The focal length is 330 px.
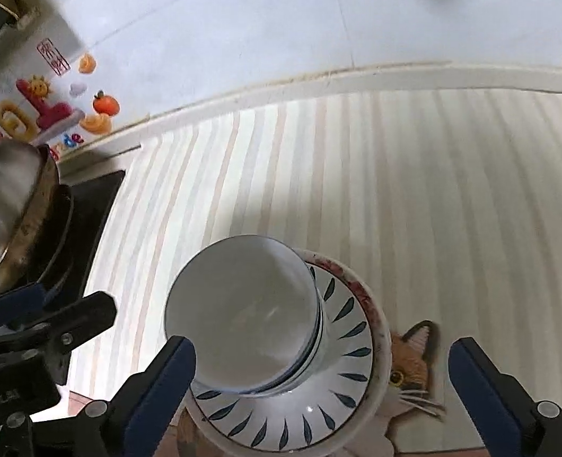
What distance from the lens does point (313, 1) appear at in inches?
13.80

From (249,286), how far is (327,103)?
34.1 cm

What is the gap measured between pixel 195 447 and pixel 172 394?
267mm

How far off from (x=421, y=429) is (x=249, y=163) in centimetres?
38.8

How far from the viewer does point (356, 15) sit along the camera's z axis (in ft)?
1.179

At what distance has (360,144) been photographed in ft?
1.347

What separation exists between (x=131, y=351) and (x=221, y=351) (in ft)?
0.747

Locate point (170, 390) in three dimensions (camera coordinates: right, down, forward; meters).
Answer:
(-0.037, 0.052, 0.094)

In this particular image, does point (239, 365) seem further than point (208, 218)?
No

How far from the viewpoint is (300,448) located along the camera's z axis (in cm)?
22.1

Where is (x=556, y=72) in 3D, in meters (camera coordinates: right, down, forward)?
(0.412, -0.255, 0.330)

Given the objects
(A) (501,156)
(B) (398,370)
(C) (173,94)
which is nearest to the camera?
(B) (398,370)

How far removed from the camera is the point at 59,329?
112mm

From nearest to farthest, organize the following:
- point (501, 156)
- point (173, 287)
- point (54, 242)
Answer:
point (173, 287), point (501, 156), point (54, 242)

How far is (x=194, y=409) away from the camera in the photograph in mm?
268

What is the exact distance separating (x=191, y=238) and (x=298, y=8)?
0.333 metres

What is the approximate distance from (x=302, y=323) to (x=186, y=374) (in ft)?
0.363

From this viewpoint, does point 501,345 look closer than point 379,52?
Yes

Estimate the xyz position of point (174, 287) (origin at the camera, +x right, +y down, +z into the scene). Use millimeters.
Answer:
(-81, 44, 239)

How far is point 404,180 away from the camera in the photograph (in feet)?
1.190

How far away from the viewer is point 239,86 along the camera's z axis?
1.608 feet

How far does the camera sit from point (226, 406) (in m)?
0.271

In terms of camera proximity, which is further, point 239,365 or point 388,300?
point 388,300
